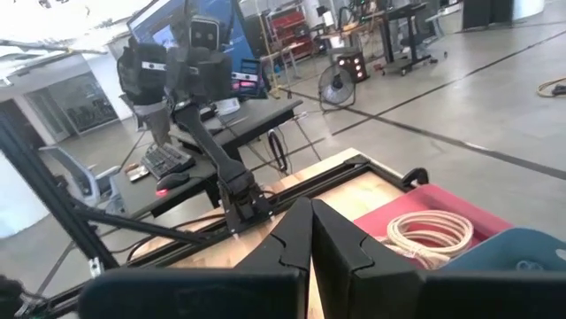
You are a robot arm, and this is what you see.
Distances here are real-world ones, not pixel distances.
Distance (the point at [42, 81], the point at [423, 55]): 6090 millimetres
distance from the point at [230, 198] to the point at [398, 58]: 5342 millimetres
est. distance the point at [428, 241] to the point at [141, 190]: 970 millimetres
